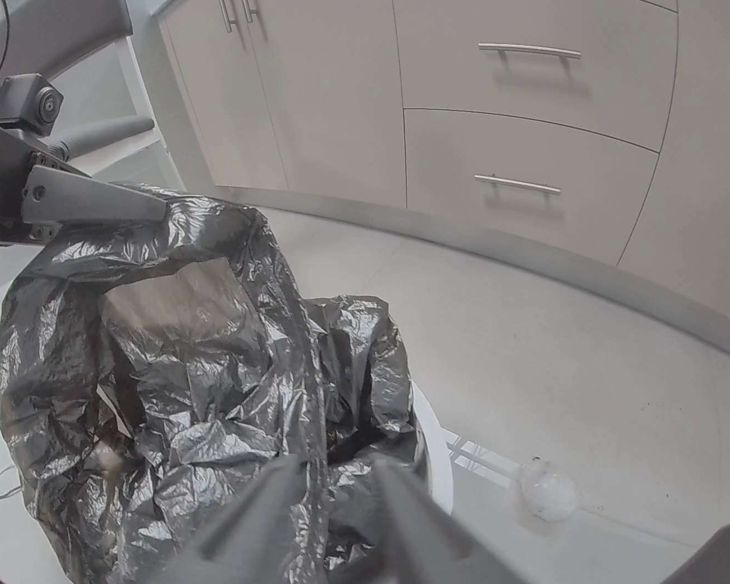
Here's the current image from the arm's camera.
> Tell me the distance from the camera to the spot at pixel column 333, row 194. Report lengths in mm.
741 mm
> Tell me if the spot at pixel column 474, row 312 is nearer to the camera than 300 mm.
no
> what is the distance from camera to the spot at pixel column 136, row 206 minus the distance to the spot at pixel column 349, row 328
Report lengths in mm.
-61 mm
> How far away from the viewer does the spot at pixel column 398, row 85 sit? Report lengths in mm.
479 mm
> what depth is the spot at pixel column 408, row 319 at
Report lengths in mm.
556 mm
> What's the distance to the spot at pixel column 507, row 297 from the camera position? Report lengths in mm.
580 mm
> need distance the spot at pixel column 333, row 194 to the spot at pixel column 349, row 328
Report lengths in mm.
648 mm
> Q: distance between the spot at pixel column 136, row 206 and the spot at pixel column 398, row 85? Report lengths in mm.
542 mm
